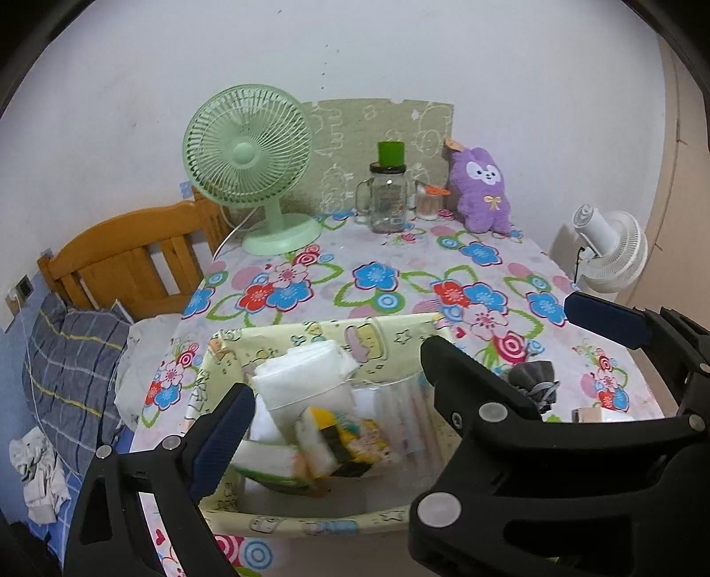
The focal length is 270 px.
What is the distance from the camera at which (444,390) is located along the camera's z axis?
73 millimetres

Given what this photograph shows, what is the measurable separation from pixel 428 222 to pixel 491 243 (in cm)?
15.3

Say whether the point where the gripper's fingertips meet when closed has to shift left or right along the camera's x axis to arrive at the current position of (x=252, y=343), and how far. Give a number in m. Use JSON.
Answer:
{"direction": "left", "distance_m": 0.088}

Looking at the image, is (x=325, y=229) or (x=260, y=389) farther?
(x=325, y=229)

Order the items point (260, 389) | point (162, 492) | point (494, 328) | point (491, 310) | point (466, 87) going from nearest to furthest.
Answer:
point (162, 492), point (260, 389), point (494, 328), point (491, 310), point (466, 87)

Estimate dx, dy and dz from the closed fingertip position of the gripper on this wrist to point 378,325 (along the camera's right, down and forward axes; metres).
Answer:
(0.017, -0.022, 0.086)

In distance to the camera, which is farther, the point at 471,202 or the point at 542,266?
the point at 471,202

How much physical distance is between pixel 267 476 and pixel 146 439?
0.203m

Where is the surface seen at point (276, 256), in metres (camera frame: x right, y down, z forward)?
(-0.156, -0.103, 0.501)

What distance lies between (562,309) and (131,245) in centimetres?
103.3

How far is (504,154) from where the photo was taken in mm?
560

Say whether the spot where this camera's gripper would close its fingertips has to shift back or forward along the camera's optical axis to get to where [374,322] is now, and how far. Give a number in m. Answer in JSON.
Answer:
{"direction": "forward", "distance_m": 0.085}

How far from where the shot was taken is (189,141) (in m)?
0.308

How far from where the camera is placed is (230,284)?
43.8 cm

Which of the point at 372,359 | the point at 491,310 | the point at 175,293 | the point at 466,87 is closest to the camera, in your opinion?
the point at 372,359

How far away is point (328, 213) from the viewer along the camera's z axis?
2.116 feet

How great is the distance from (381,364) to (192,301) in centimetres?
35.7

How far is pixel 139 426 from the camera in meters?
0.230

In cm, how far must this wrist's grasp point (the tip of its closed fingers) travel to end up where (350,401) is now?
9.7

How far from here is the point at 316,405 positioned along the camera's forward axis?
0.660 ft

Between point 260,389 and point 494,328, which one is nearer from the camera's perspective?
point 260,389

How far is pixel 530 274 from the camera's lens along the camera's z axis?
1.396 ft

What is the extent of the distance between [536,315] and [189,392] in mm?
486

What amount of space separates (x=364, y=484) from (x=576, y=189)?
986 millimetres

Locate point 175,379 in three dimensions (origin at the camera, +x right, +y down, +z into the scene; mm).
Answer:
(-234, 90, 287)

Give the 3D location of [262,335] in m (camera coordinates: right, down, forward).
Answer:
(-0.078, 0.021, 0.212)

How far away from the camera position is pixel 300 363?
0.636 feet
